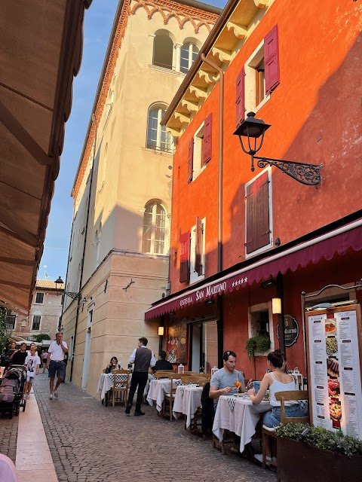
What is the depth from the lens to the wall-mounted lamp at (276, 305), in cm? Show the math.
Edges: (276, 297), (276, 314)
True size across the view ≈ 28.5 cm
Size in the image = 314 - 297 = 17 px
Focal length ≈ 420 px
Depth = focal length * true size / size in the image = 420 * 28.5 / 17 = 704.1 cm
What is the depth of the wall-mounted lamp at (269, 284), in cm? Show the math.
Edges: (260, 287), (275, 281)
True size across the view ≈ 29.5 cm
Size in the image = sqrt((275 - 260)^2 + (287 - 281)^2) = 16 px
Depth = focal length * true size / size in the image = 420 * 29.5 / 16 = 774.4 cm
